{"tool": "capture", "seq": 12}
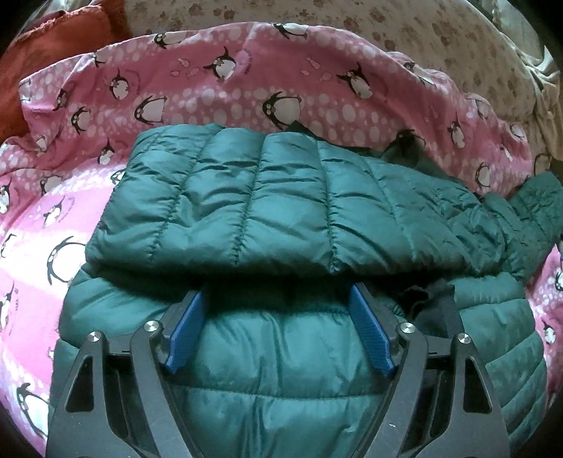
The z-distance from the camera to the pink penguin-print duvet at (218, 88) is 9.4 in.
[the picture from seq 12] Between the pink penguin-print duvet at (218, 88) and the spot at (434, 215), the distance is 11.6 in.
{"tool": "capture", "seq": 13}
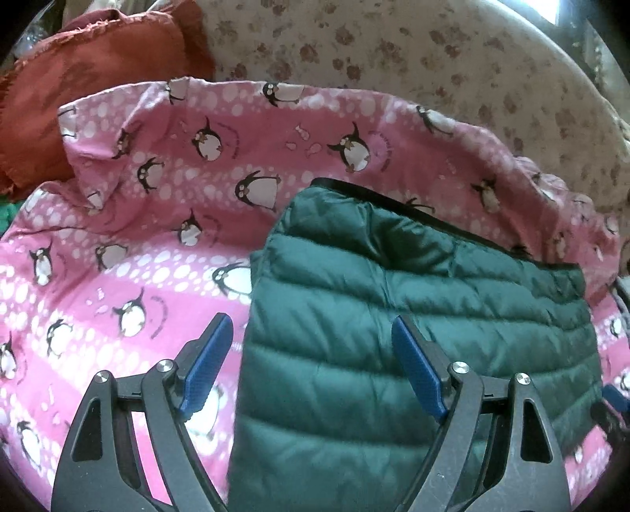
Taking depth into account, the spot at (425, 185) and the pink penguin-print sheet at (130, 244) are 15.1 in apart.
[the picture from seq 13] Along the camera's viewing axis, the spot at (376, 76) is 9.5 in out.
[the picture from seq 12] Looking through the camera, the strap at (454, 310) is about 4.0 in away.
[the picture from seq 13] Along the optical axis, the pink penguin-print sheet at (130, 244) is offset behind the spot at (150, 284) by 1.5 in.
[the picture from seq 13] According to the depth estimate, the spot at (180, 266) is 9.8 in from the camera.
